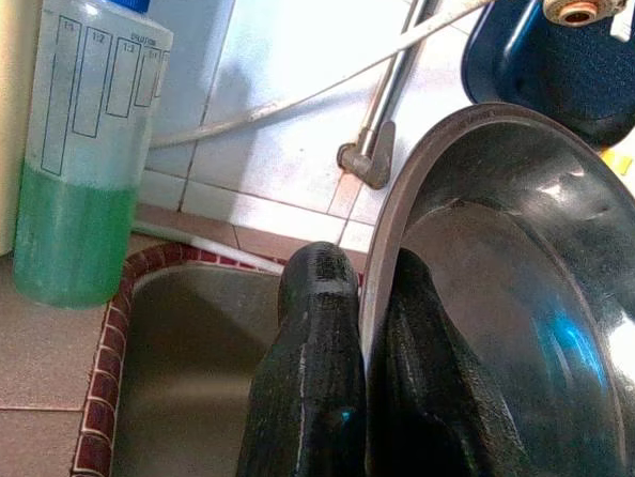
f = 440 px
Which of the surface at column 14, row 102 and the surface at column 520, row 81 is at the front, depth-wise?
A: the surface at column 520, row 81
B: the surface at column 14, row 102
B
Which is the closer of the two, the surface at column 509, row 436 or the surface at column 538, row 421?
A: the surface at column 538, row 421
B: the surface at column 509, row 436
B
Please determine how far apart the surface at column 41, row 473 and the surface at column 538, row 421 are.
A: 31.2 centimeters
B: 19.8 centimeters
B
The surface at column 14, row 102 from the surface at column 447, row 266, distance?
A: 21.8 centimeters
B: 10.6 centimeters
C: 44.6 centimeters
A
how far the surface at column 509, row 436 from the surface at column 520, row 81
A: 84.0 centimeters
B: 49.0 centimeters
B
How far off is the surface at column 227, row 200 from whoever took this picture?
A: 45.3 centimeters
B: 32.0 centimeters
A
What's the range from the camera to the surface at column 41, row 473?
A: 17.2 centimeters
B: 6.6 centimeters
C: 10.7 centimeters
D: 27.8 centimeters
A
